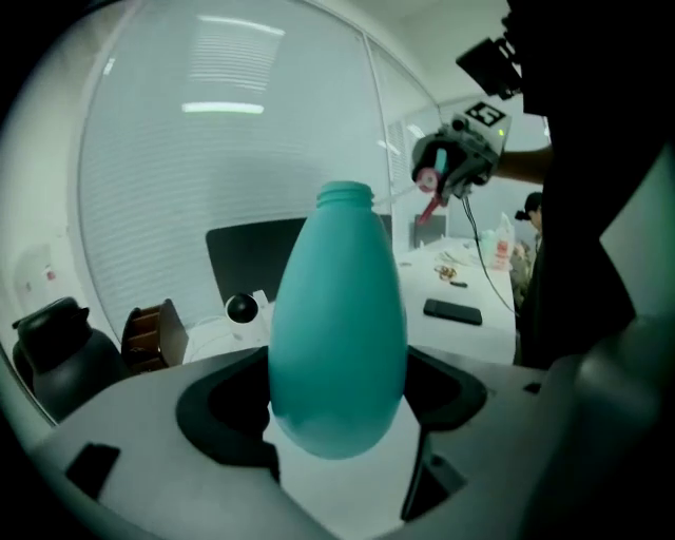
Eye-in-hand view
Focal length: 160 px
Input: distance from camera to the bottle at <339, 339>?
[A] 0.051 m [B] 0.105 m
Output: [A] 0.051 m
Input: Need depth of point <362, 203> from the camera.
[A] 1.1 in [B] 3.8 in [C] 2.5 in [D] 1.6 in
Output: [C] 2.5 in
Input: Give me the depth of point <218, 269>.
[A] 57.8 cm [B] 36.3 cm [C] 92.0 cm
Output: [B] 36.3 cm
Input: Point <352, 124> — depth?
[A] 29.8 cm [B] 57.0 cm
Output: [B] 57.0 cm
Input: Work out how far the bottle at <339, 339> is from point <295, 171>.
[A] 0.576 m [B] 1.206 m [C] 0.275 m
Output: [A] 0.576 m
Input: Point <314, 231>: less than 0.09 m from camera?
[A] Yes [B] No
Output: [A] Yes
